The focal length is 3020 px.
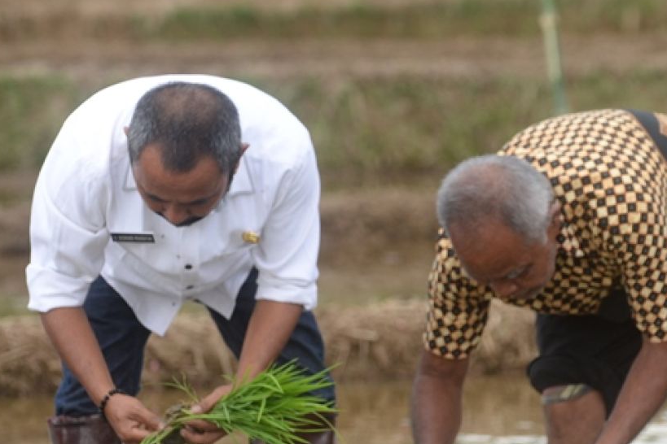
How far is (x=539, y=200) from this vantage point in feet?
23.1

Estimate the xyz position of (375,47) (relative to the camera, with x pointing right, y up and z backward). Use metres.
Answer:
(0.41, 1.67, -28.94)

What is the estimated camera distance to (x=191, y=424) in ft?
24.6

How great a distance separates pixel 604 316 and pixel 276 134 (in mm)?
1305

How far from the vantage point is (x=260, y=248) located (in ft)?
25.2

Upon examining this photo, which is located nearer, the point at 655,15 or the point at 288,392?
the point at 288,392

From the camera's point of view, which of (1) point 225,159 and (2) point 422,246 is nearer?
(1) point 225,159

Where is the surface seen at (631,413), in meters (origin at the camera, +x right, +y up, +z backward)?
(0.74, -0.48, -7.51)

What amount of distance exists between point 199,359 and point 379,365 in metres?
0.88

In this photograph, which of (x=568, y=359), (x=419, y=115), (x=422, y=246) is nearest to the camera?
(x=568, y=359)

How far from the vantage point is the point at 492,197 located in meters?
6.97

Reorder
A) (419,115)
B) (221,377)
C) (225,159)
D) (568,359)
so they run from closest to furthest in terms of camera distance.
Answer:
(225,159) < (568,359) < (221,377) < (419,115)

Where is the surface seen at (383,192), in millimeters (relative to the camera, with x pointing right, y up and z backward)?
(356, 213, -21671)

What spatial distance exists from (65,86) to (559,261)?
1617cm

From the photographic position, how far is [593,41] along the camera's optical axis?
28929 millimetres

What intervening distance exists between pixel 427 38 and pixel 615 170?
23074mm

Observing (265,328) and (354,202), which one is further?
(354,202)

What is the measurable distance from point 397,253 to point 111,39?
413 inches

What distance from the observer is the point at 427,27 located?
30391mm

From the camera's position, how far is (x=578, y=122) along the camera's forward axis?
786 cm

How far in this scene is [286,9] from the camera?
98.7 ft

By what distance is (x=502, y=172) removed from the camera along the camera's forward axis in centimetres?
703

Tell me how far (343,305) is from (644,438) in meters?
4.05
